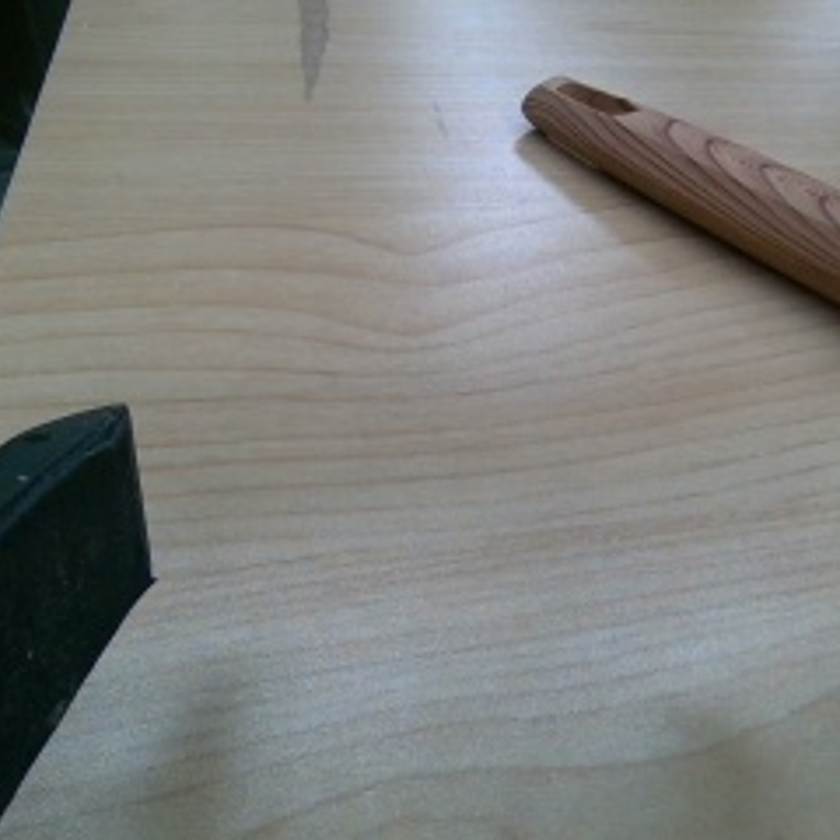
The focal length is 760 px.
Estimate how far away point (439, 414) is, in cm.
14.4
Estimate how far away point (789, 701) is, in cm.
11.4
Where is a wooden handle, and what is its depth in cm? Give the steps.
Pixel: (831, 239)
Edges: (753, 254), (793, 172)
Span in pixels = sqrt((793 - 753)^2 + (254 - 172)^2) = 91 px
Physical span: about 1.9 cm
Depth = focal length * physical span / span in pixels = 760 * 1.9 / 91 = 15.9 cm
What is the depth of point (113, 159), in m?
0.187
